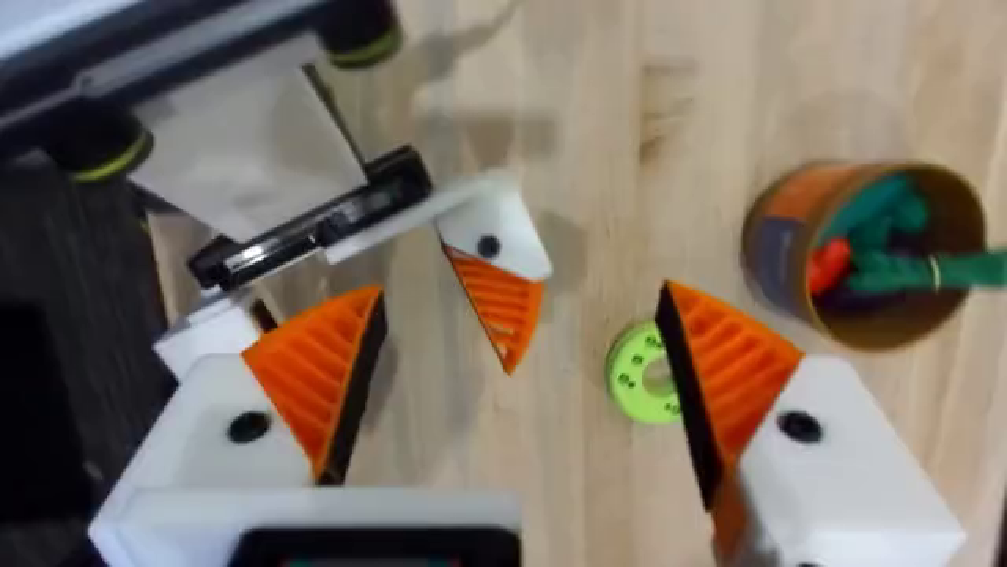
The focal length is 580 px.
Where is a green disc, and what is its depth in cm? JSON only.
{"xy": [649, 400], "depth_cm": 48.1}
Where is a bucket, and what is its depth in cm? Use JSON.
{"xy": [798, 205], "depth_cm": 41.2}
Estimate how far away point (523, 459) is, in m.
0.500
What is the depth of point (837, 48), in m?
0.447
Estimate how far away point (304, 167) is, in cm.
19.1
